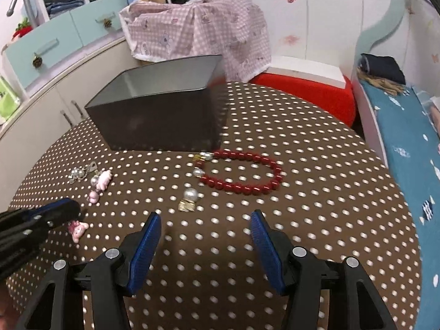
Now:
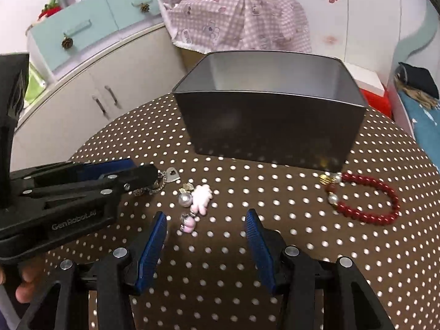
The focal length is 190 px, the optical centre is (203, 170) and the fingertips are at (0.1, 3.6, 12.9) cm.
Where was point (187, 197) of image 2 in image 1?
[96, 179]
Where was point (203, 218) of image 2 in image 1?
[104, 193]
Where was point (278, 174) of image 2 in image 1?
[161, 158]
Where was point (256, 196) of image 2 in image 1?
[139, 175]
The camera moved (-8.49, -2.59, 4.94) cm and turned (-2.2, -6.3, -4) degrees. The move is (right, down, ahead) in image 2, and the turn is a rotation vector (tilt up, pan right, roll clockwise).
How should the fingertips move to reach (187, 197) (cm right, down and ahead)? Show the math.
In image 1: (96, 179)
Lens distortion: too large to triangulate
Depth ≈ 14.7 cm
Right of the camera = (x - centre x) · depth / focal length = (187 - 203) · 14.7 / 190 = -1.2 cm
Down from the camera = (y - centre y) · depth / focal length = (197 - 170) · 14.7 / 190 = 2.1 cm
Offset = (right, down, depth) - fingertips = (-1.2, 2.1, 14.7) - (0.1, 3.6, 12.9) = (-1.3, -1.5, 1.8) cm
Between the fingers? no
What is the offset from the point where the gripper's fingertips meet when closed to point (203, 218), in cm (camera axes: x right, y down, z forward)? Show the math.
In image 1: (104, 193)
Lens distortion: too large to triangulate
Depth ≈ 14.2 cm
Right of the camera = (x - centre x) · depth / focal length = (203 - 203) · 14.2 / 190 = 0.0 cm
Down from the camera = (y - centre y) · depth / focal length = (218 - 170) · 14.2 / 190 = 3.6 cm
Offset = (right, down, depth) - fingertips = (0.0, 3.6, 14.2) - (0.1, 3.6, 12.9) = (-0.1, 0.0, 1.3) cm
Between the fingers? maybe
